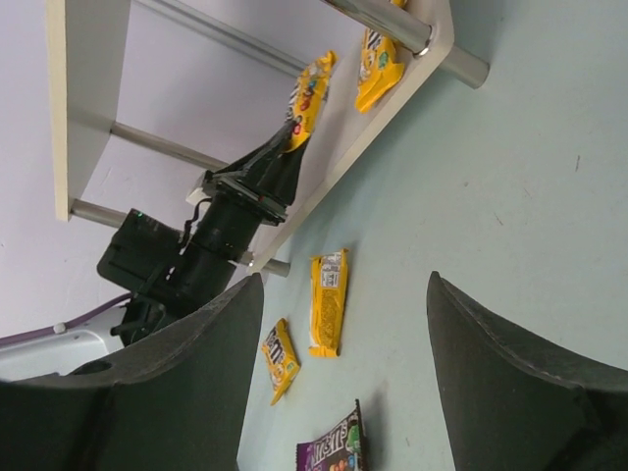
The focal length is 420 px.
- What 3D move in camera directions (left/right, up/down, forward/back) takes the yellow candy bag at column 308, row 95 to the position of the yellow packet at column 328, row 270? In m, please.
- 0.018 metres right, then 0.188 metres down, then 0.051 metres forward
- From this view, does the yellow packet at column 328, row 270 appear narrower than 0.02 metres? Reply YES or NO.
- NO
